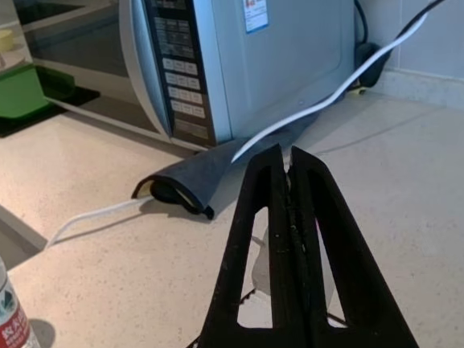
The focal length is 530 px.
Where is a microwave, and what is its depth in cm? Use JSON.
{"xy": [188, 16], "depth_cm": 59.8}
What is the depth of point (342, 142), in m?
0.74
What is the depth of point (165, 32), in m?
0.64
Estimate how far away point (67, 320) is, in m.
0.51
